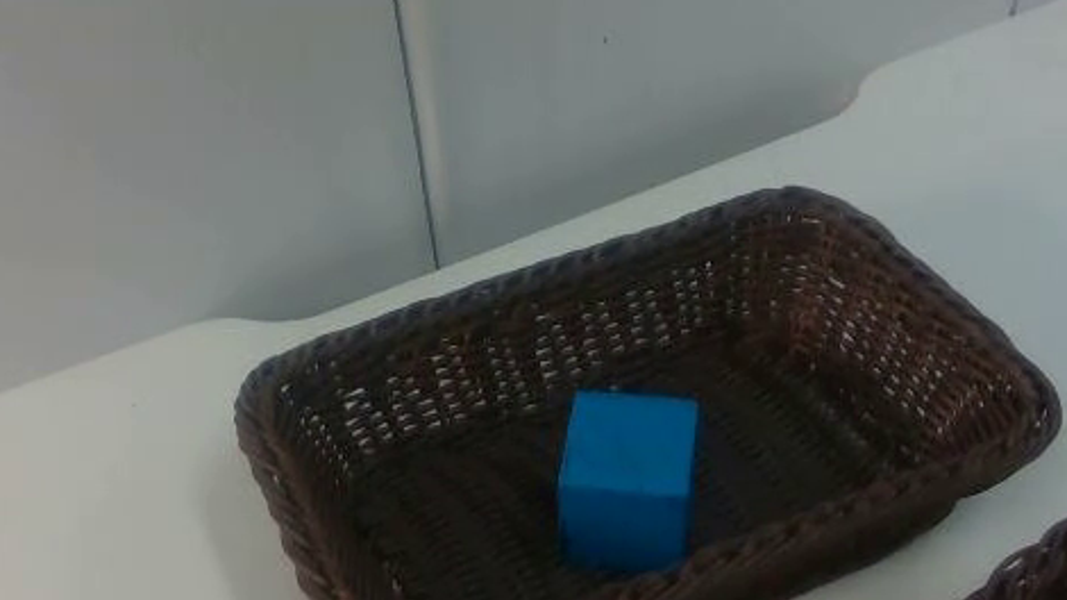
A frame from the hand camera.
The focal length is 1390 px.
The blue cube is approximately 49 mm in width.
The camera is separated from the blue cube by 518 mm.
